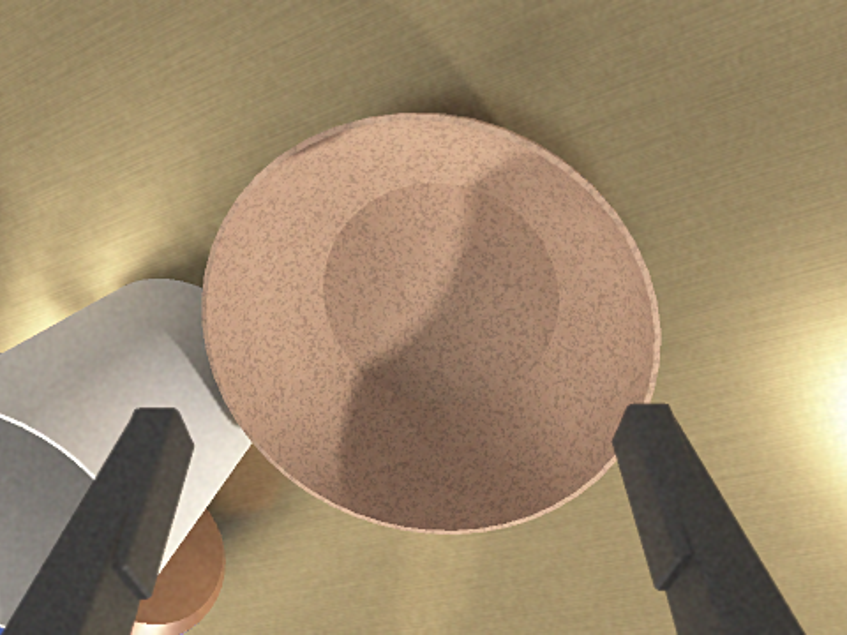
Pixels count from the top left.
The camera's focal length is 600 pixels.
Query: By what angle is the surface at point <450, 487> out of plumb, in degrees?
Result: ~21°
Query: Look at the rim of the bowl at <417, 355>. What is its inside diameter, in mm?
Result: ~125mm
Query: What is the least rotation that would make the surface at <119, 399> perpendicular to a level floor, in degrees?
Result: ~0°
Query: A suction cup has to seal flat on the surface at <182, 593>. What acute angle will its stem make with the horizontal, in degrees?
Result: ~0°
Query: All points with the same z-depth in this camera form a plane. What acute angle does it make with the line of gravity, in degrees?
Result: ~65°
